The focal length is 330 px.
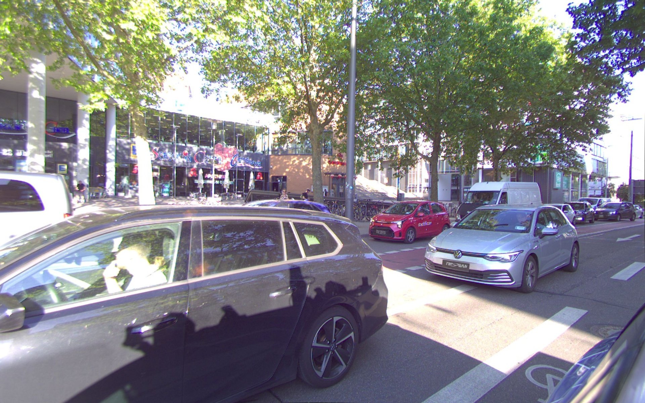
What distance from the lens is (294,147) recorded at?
45562 mm

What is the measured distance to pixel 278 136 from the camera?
2485 cm

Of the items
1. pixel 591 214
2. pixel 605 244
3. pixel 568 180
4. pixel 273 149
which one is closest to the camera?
pixel 605 244

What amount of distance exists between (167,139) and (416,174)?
5179cm

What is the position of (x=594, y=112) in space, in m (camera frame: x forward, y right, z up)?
(25.92, 21.47, 6.37)

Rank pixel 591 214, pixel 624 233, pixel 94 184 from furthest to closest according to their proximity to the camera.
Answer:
pixel 94 184
pixel 591 214
pixel 624 233

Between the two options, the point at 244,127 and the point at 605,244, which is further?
the point at 244,127

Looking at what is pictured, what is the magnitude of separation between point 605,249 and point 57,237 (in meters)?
13.6

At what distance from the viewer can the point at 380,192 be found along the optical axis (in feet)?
212

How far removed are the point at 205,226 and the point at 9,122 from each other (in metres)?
45.3

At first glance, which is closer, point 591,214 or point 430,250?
point 430,250

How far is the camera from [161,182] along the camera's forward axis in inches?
1516

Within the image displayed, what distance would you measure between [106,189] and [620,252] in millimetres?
37200

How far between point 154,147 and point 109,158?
482cm

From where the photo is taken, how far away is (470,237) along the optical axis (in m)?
5.94

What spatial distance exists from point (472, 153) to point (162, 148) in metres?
34.2

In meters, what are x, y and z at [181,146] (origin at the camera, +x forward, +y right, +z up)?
(39.46, -16.15, 5.82)

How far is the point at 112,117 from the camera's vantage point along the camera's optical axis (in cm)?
3417

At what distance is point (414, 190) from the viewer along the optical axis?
73.1 meters

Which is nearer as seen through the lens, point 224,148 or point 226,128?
point 224,148

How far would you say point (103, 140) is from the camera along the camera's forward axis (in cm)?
3461

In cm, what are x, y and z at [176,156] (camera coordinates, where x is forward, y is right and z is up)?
(3909, -1655, 465)

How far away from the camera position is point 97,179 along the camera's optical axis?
34.4 meters
